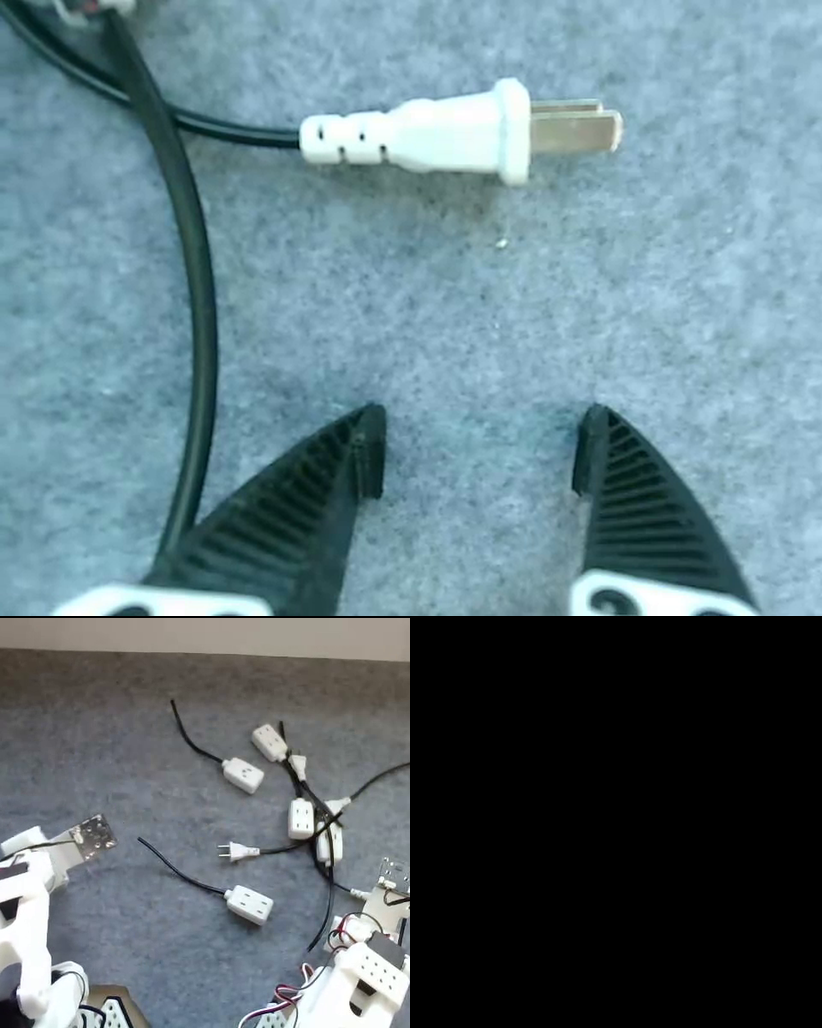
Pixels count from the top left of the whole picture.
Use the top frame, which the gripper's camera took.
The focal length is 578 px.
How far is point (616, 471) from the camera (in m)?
0.11
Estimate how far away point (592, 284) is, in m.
0.13
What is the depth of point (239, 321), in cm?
12.5
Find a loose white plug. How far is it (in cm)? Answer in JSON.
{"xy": [437, 129], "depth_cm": 10.7}
